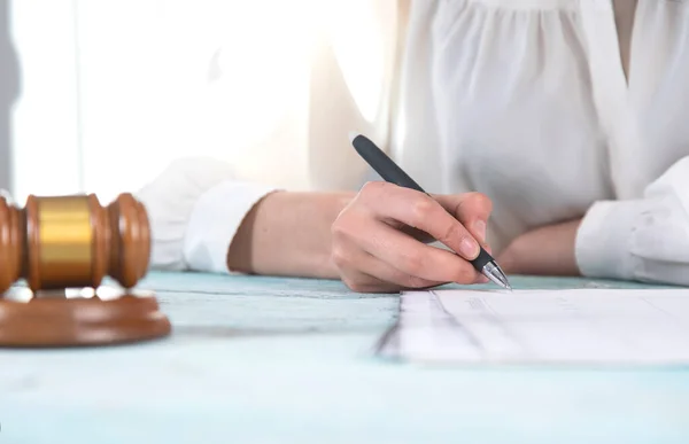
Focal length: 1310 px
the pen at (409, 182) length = 13.0 cm
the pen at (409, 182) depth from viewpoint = 74.2 cm
